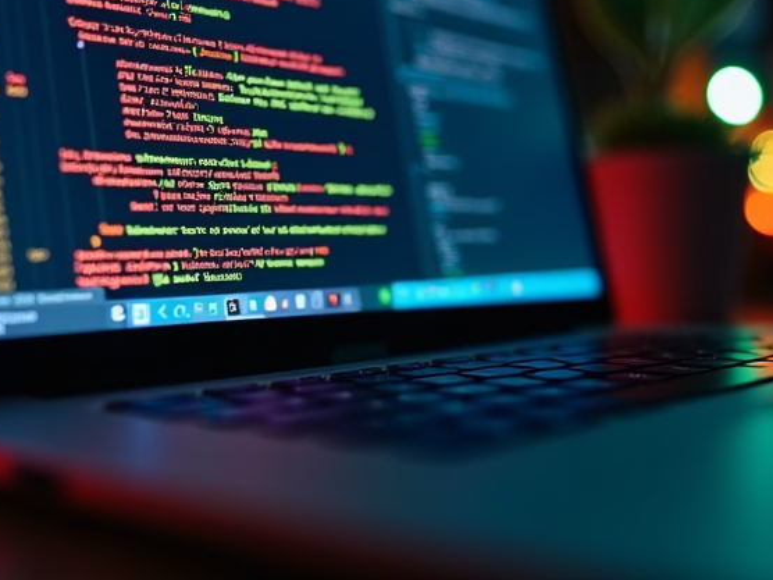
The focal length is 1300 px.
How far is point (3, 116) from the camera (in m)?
0.52
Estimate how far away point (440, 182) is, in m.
0.65
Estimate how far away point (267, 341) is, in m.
0.57
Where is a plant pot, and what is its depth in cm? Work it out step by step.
Location: (670, 232)
Edge pixels: (656, 149), (687, 323)
Size in pixels = √((687 − 656)² + (323 − 149)²) = 177 px
Actual size ≈ 10.5 cm
Distance from the camera = focal length × actual size ÷ size in pixels = 1300 × 10.5 ÷ 177 = 77.1 cm
